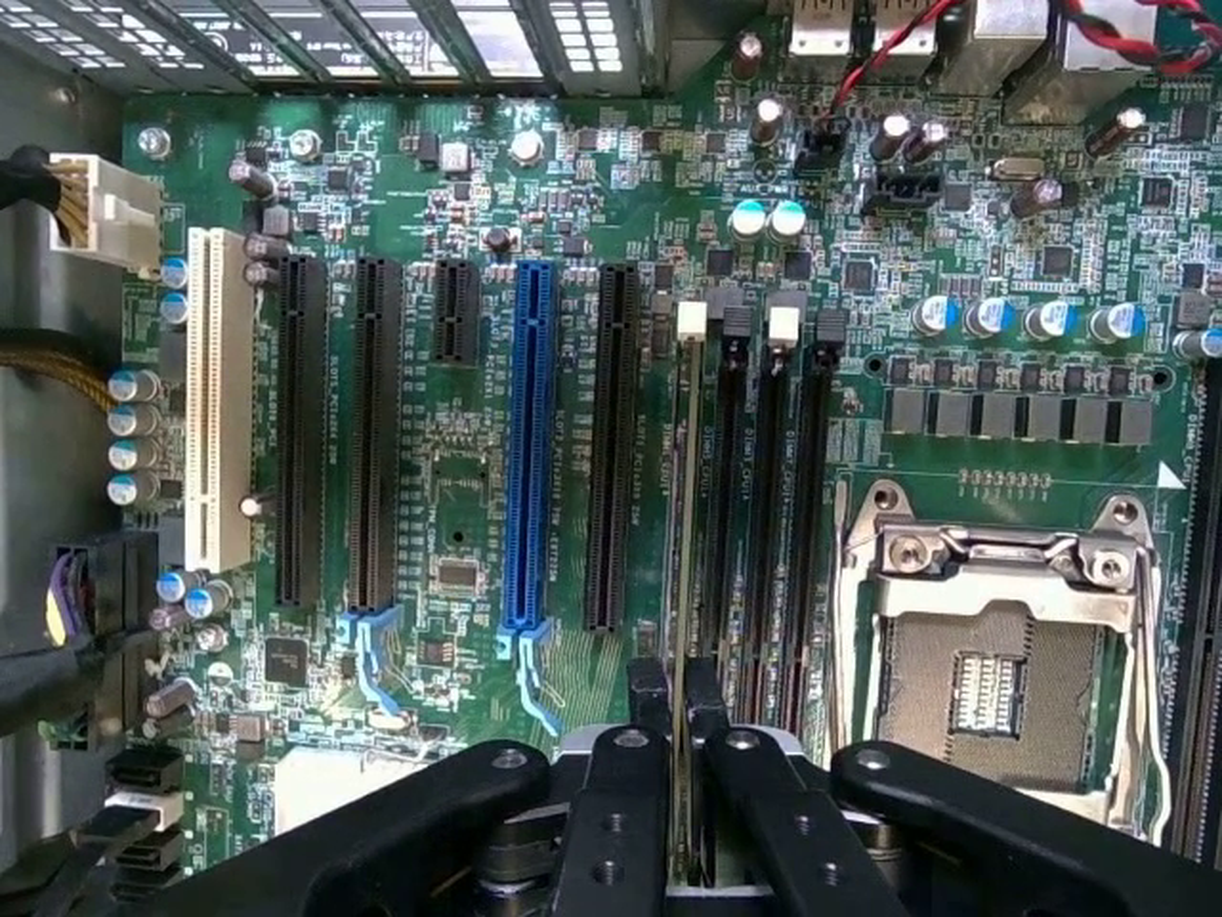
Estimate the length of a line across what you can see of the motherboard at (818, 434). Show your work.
True span ≈ 26.8 cm
Edge pixels: (125, 455), (1204, 423)
Span in pixels = √((1204 - 125)² + (455 - 423)²) = 1079 px
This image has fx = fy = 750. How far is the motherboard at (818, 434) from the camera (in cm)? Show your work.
Depth = focal length · true span / span in pixels = 750 · 26.8 / 1079 = 18.6 cm
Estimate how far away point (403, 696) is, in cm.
20.1
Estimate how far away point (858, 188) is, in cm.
18.0
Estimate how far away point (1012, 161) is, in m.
0.17
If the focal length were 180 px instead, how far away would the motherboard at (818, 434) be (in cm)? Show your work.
Depth = focal length · true span / span in pixels = 180 · 26.8 / 1079 = 4.5 cm
